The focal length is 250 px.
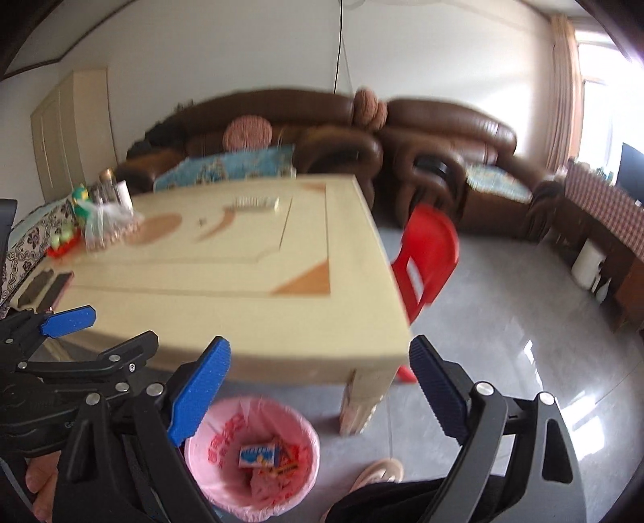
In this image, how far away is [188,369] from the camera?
0.086m

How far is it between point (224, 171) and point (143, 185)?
2.166ft

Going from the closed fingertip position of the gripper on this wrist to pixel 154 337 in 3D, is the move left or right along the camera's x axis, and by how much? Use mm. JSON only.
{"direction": "left", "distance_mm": 112}

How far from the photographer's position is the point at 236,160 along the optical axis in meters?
1.359

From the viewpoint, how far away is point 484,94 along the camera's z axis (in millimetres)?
1493

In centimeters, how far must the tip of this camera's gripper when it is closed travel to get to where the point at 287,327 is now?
23.0

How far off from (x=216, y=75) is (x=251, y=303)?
227.9cm

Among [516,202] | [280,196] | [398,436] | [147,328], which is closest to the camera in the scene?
[147,328]

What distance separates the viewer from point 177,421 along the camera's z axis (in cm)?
6.4

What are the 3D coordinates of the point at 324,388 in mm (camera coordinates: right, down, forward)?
(18, 374, 732)

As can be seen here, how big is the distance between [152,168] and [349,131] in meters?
1.328

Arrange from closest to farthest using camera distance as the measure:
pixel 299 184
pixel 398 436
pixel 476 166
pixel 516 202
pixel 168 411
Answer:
pixel 168 411 → pixel 398 436 → pixel 299 184 → pixel 516 202 → pixel 476 166

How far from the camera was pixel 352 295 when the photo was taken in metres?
0.403

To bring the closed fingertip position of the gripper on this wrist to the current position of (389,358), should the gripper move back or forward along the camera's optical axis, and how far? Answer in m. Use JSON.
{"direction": "forward", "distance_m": 0.185}

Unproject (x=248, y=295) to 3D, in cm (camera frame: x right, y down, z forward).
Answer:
(-11.9, 4.0, 40.3)

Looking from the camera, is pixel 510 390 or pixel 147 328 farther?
pixel 510 390

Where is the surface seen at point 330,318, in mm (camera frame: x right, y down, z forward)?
(17, 70, 365)

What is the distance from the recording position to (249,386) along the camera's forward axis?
2.399 feet

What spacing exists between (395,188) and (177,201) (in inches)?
46.90

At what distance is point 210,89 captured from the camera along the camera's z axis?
1.613 m

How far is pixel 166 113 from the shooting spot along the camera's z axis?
1.705 metres

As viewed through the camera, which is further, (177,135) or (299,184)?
(177,135)

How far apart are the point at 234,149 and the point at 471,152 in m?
1.840

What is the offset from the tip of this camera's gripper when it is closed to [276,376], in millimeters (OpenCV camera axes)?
(-64, 117, 208)

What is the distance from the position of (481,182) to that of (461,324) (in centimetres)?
94.5

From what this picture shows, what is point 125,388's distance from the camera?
0.074 metres

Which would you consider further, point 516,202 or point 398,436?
point 516,202
